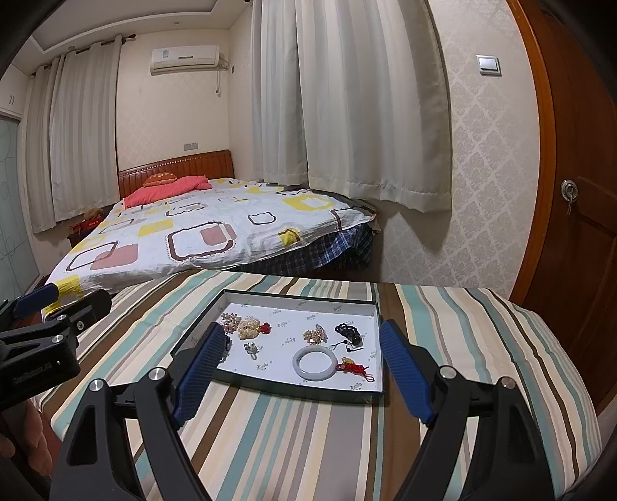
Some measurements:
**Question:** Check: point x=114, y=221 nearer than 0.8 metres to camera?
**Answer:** no

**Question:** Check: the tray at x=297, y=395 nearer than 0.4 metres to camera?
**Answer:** yes

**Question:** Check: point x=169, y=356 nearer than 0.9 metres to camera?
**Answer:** yes

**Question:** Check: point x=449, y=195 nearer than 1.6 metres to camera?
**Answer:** yes

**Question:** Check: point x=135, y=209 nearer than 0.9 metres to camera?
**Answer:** no

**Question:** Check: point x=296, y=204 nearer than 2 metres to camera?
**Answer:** yes

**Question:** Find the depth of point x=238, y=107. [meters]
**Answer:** ~2.148 metres

